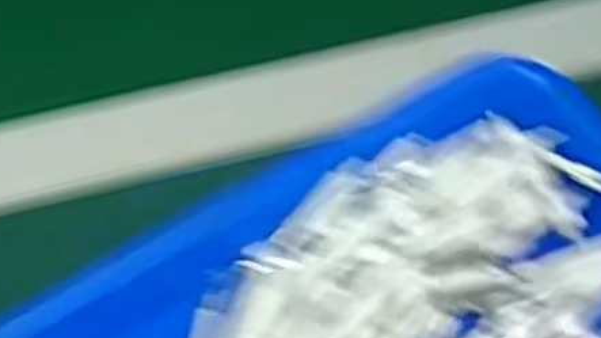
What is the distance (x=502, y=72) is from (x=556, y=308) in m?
0.099

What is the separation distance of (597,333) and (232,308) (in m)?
0.131

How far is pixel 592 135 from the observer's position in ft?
1.212

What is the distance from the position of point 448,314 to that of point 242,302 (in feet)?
0.242

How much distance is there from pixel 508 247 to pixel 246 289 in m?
0.096

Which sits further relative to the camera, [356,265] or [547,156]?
[547,156]

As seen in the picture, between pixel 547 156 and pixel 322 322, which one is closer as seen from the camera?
pixel 322 322

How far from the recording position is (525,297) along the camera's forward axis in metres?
0.345

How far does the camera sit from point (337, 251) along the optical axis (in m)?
0.337

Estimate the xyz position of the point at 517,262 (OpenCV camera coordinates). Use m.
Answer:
(0.079, 0.034, 0.344)

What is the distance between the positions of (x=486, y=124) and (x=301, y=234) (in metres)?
0.088

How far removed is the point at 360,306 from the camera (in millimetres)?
335

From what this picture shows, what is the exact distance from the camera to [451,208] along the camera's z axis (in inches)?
13.80

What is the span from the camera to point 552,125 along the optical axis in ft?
1.232

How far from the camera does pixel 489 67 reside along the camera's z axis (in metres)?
0.382

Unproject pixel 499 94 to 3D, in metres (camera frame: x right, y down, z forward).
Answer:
(0.081, -0.030, 0.383)

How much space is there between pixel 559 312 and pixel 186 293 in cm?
13.6

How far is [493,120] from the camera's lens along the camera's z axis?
1.231 feet

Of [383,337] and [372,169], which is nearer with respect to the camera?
[383,337]

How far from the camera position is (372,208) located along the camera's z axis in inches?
14.06

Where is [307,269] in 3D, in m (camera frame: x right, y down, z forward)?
(0.003, 0.036, 0.340)
